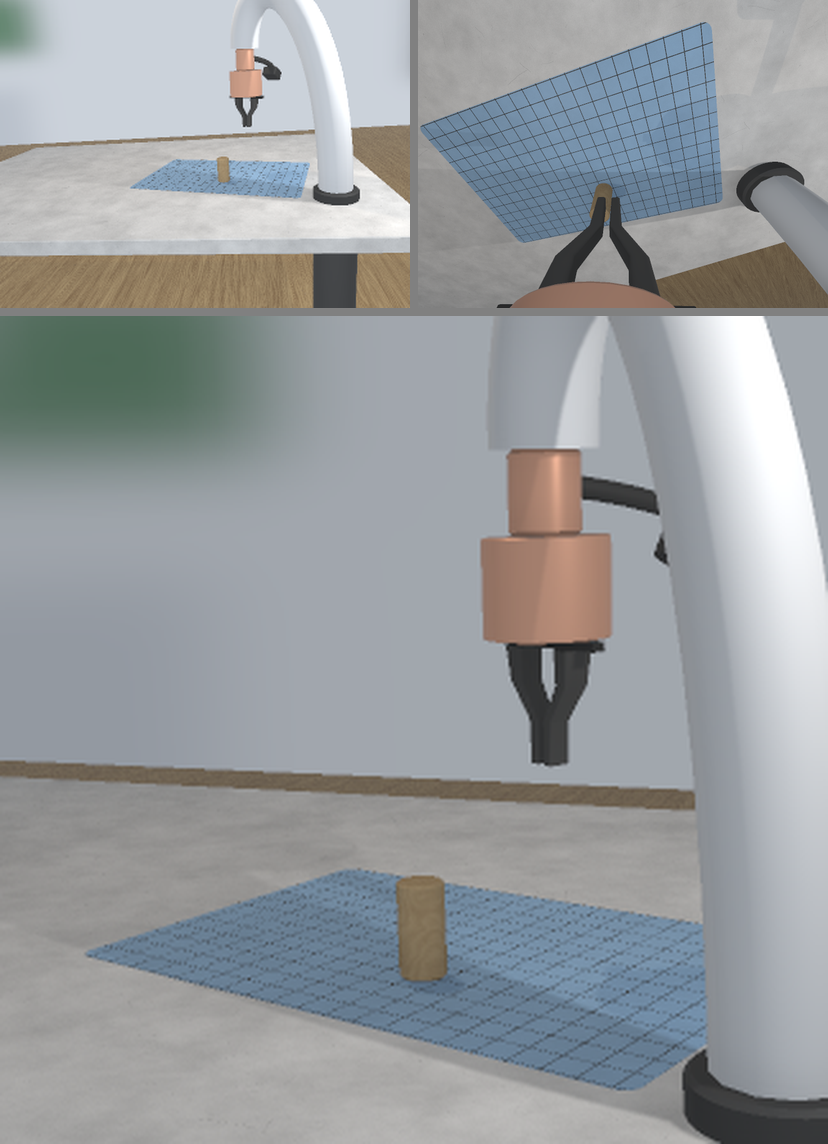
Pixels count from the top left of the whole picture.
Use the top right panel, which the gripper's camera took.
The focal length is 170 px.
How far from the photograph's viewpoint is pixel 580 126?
247 millimetres

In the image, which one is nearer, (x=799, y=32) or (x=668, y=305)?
(x=668, y=305)

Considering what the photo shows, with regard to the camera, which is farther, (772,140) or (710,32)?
(772,140)

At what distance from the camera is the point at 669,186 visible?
0.961ft

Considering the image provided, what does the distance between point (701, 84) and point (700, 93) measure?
11mm

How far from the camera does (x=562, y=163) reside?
27.6 centimetres

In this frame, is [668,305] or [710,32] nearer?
[668,305]

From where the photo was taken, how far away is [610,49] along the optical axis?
0.665 feet

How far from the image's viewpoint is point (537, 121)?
24.5cm

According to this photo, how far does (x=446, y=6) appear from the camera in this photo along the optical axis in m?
0.187

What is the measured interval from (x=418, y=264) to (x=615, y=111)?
0.609m

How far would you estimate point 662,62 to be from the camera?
0.207 meters

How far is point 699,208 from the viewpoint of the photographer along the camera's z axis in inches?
12.40

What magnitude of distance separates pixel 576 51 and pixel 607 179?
0.185m

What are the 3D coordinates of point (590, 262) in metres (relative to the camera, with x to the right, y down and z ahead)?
(-0.075, 0.251, 0.399)

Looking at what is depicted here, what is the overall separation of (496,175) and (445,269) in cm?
35.8

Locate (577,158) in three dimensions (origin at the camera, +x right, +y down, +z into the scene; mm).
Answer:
(-72, 7, 271)
